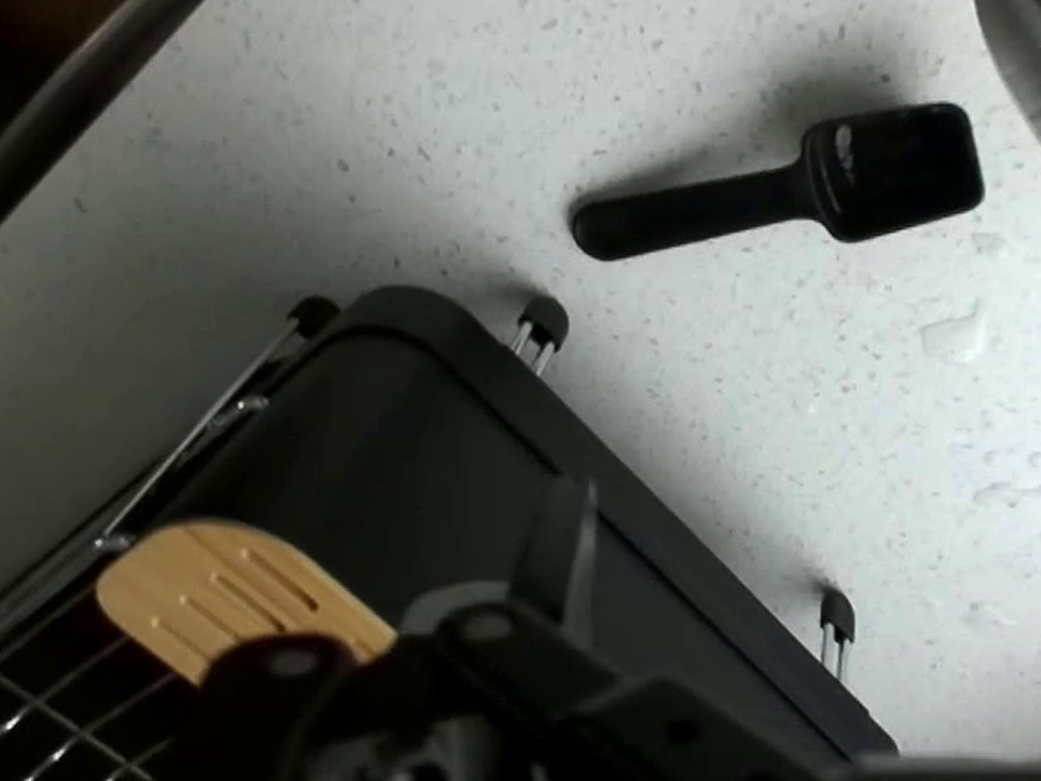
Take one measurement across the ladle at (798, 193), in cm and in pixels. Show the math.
True size ≈ 14.6 cm
Opposite edges: (586, 254), (974, 144)
Apparent size = √((974 − 586)² + (254 − 144)²) = 403 px
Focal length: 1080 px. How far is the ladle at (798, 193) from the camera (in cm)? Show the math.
Distance from the camera = focal length × true size / apparent size = 1080 × 14.6 / 403 = 39.1 cm
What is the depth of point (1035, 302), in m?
0.406
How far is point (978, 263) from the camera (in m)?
0.400
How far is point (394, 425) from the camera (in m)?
0.325
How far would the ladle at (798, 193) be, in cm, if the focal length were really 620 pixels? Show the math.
Distance from the camera = focal length × true size / apparent size = 620 × 14.6 / 403 = 22.5 cm
